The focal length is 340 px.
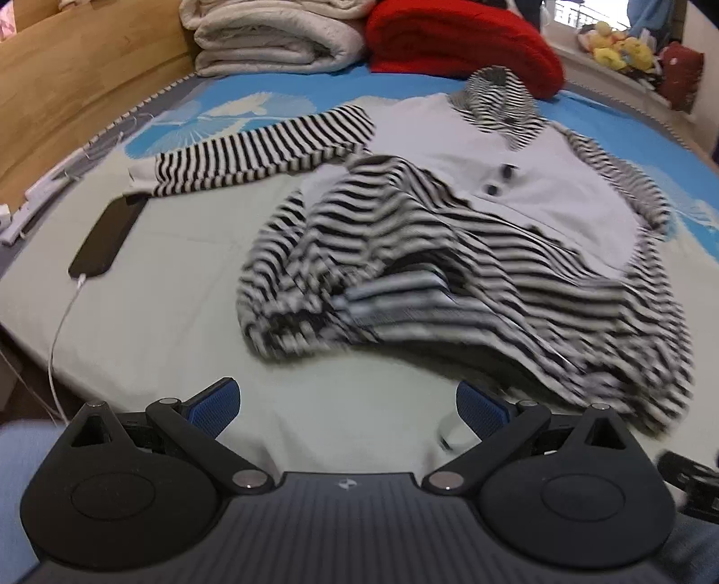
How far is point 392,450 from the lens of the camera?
0.210 metres

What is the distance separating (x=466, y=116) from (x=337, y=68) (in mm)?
449

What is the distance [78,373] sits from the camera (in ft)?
0.795

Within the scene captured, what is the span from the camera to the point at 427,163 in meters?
0.389

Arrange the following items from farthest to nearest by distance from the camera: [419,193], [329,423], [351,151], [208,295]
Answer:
1. [351,151]
2. [419,193]
3. [208,295]
4. [329,423]

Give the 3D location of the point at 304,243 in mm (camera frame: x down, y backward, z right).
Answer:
(-51, -288, -41)

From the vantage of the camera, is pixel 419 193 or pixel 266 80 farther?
pixel 266 80

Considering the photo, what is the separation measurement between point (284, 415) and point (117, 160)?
638 mm

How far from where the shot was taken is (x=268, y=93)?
681 mm

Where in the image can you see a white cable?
[51, 361]

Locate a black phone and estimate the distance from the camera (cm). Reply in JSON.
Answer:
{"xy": [107, 237], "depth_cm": 35.9}

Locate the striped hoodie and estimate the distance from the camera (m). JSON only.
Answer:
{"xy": [450, 252], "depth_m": 0.247}

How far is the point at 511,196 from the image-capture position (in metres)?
0.384

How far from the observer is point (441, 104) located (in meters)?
0.538

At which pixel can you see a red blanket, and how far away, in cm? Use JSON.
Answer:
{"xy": [458, 39], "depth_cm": 65.1}

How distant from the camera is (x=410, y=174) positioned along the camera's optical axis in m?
0.343

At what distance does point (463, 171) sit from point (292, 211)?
0.737 feet

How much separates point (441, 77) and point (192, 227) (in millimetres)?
806

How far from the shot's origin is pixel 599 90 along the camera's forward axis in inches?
36.80

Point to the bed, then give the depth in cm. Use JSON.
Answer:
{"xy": [170, 315], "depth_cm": 28.5}

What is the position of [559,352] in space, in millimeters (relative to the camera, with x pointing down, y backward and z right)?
(43, -239, 174)

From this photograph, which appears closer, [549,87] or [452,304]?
[452,304]
